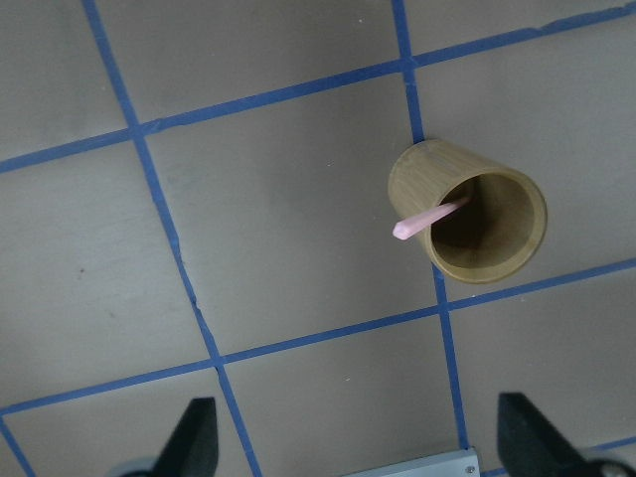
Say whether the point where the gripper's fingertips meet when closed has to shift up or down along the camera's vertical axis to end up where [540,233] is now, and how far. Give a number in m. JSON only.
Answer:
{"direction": "up", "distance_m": 0.061}

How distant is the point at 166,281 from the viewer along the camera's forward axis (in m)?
0.446

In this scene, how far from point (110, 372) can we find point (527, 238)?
417 millimetres

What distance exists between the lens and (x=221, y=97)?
0.390m

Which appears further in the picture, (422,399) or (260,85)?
(422,399)

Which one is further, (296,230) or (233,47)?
(296,230)

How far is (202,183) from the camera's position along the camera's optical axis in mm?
415

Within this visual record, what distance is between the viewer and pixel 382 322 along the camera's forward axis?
0.476 meters

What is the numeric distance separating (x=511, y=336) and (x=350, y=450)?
22.3cm

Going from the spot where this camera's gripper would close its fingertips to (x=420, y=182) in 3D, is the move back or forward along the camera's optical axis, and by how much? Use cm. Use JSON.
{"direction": "forward", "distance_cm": 17.9}

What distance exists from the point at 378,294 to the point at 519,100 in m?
0.220

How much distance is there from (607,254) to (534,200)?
8.44 inches

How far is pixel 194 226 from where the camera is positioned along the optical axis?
0.428 meters

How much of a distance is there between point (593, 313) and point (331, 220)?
0.298m

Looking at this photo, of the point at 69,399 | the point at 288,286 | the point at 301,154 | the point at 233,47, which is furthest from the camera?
the point at 69,399

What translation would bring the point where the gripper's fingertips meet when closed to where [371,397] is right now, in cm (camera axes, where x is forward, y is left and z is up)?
(34.7, -4.4, -11.6)

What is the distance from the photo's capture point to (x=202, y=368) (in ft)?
1.583

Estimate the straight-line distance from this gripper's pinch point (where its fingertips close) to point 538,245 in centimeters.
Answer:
21.6

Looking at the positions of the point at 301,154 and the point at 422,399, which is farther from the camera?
the point at 422,399

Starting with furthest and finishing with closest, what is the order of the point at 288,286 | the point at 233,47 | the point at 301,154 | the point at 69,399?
the point at 69,399
the point at 288,286
the point at 301,154
the point at 233,47

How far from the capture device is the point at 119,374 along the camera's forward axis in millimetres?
480

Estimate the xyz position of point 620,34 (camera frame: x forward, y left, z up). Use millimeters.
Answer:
(389, -255, 174)

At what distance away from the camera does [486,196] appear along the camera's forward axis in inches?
15.21

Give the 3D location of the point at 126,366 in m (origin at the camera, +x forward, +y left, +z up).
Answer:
(0.477, 0.200, -0.132)

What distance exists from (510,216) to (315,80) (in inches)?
7.56

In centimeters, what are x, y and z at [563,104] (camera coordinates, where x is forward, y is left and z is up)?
(40.8, -21.6, 11.8)

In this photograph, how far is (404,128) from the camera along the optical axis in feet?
1.338
